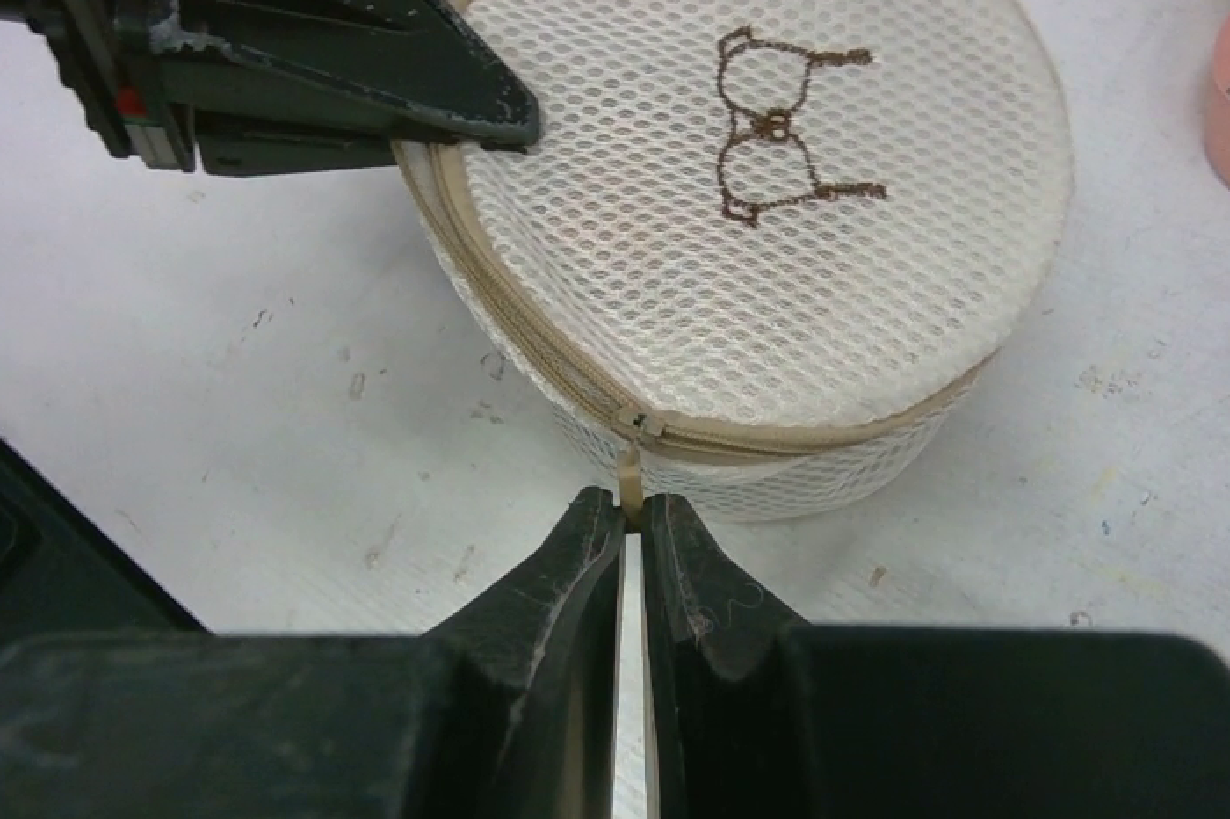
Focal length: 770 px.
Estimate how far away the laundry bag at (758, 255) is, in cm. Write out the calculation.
Real span ≈ 13.7 cm
Opposite edges: (438, 255), (1053, 255)
Apparent span = 1053 - 438 = 615 px
Depth = focal length · real span / apparent span = 770 · 13.7 / 615 = 17.2 cm
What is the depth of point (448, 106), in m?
0.169
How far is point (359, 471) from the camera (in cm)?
30.2
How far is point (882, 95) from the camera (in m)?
0.183
